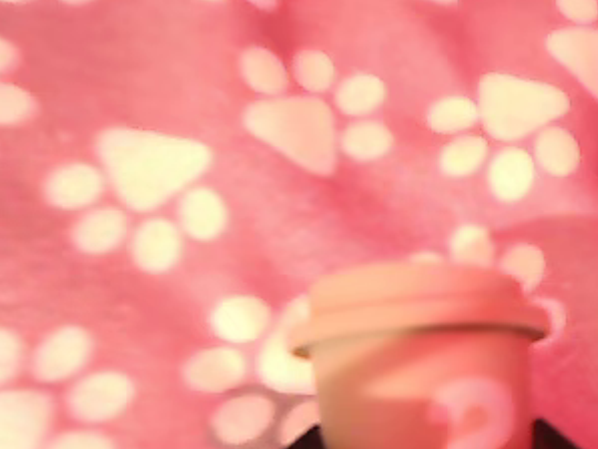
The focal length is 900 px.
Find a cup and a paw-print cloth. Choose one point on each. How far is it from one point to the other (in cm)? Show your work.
Cup: at (416, 347), depth ≈ 10.9 cm
Paw-print cloth: at (127, 47), depth ≈ 19.2 cm
Gap across the image ≈ 8.0 cm
Depth gap = 19.2 − 10.9 = 8.3 cm
Distance = √(gap across the image² + depth gap²) = √(8.0² + 8.3²) = 11.5 cm
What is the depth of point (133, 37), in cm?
19.3
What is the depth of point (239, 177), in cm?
18.4
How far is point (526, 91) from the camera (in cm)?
20.0
